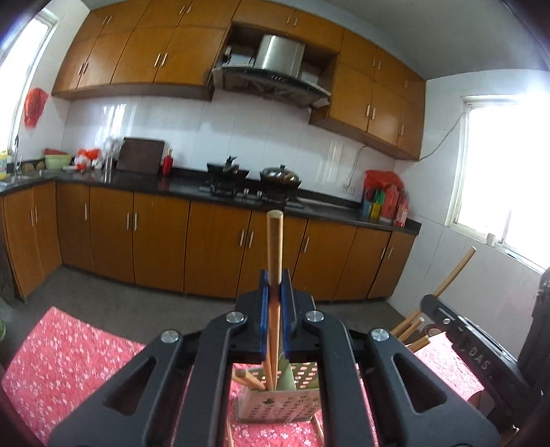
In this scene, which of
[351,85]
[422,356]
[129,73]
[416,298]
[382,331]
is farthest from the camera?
[416,298]

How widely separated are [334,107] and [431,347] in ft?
5.202

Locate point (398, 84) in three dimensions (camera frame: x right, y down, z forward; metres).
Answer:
(1.174, -1.321, 1.410)

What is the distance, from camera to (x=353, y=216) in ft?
5.501

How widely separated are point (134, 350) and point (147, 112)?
6.032ft

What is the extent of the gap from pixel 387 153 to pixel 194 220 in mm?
1977

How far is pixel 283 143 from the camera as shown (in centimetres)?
174.2

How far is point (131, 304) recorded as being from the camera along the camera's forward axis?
1.095m

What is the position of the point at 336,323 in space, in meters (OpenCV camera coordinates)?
(0.024, 0.038, 0.072)

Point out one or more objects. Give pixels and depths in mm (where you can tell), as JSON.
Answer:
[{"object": "chopstick", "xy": [275, 248], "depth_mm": 96}, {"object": "table", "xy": [68, 350]}, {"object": "perforated holder", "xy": [279, 402], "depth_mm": 196}]

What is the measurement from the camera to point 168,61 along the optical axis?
101.2 cm

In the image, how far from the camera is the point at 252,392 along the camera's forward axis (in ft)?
0.585

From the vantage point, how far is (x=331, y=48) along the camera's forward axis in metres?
1.214

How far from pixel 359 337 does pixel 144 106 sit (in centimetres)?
205.1

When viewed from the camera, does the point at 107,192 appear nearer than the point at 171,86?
Yes

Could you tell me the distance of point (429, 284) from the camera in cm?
143.4

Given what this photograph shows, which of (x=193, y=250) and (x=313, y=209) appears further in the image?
(x=313, y=209)

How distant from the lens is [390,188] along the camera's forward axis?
1.726 metres
